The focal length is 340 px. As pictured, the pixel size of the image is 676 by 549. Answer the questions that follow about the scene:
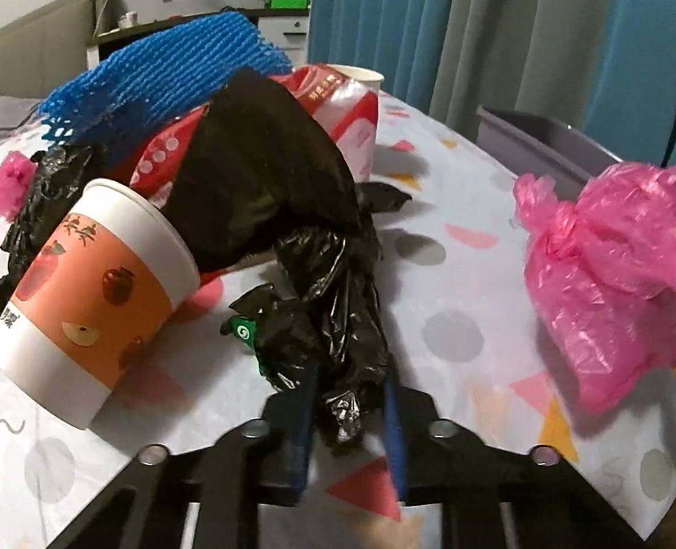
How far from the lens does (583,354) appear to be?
0.309 ft

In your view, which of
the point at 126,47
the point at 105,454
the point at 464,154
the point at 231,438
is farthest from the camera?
the point at 464,154

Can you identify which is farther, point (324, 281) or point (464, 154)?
point (464, 154)

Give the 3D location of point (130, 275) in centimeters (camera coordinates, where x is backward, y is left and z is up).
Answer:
(-10.3, 7.2, 0.0)

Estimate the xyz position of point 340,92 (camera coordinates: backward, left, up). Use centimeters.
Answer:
(-17.3, 0.0, 10.3)

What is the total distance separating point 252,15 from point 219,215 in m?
1.380

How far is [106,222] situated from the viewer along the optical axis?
0.325 ft

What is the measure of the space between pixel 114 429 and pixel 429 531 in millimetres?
120

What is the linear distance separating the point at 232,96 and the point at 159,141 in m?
0.082

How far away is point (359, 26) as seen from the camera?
0.759 meters

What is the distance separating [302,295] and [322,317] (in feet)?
0.043

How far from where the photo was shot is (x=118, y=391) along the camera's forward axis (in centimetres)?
11.3

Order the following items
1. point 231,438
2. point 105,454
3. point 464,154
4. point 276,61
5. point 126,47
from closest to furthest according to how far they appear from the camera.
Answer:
point 231,438, point 105,454, point 126,47, point 276,61, point 464,154

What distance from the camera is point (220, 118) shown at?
11.0cm

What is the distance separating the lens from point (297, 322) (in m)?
0.117

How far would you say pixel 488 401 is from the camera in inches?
4.84

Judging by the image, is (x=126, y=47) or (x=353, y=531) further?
(x=126, y=47)

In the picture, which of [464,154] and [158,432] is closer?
[158,432]

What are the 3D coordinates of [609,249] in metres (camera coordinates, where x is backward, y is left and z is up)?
(-0.091, -0.095, 0.010)

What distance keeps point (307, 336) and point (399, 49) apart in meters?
0.737

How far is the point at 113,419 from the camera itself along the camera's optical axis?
103 millimetres

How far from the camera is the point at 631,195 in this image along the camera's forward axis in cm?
8.8

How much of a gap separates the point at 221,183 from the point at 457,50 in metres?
0.540
